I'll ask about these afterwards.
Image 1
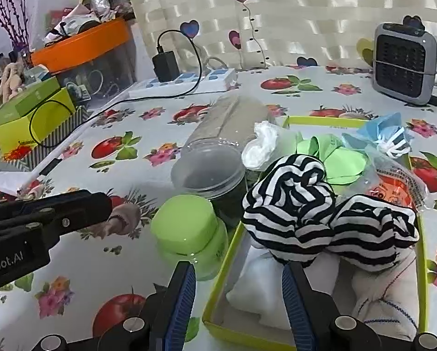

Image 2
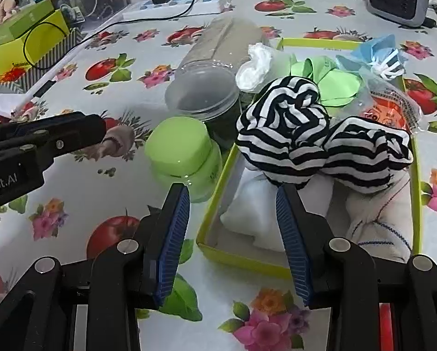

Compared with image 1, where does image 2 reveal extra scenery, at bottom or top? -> Bottom.
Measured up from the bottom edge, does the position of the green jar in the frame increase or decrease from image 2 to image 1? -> Decrease.
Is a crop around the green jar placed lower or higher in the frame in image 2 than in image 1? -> Higher.
